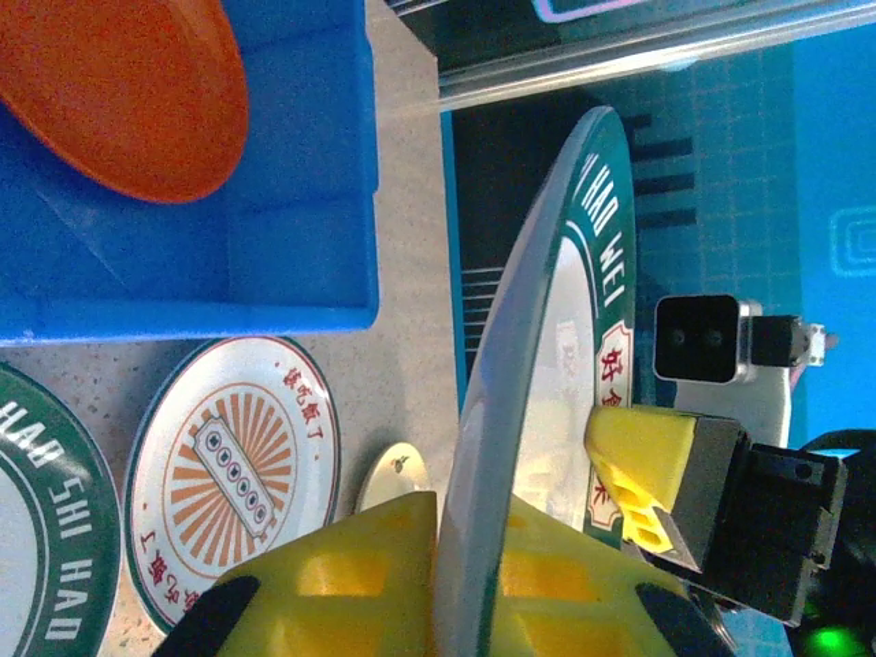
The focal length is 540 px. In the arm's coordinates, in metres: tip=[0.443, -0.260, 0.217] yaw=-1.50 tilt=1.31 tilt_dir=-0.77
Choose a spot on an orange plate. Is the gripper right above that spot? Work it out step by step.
Orange plate: pixel (125, 82)
Going straight down, the gripper lands: left of the image
Gap right in the image ≈ 0.060 m
Gap up in the image ≈ 0.181 m
Image right, in the arm's axes = (cos(yaw), sin(yaw)) = (cos(-1.50), sin(-1.50)) = (0.071, -0.997)
Image up, in the arm's axes = (-sin(yaw), cos(yaw)) = (0.997, 0.071)
Move = gap right * image right + gap up * image up = 0.060 * (0.071, -0.997) + 0.181 * (0.997, 0.071) = (0.185, -0.047) m
Target = tip + move = (0.443, -0.260) + (0.185, -0.047) = (0.628, -0.307) m
Distance to move = sqrt(0.185^2 + (-0.047)^2) = 0.191 m
Lined up (within 0.02 m)? 0.191 >= 0.02, so no
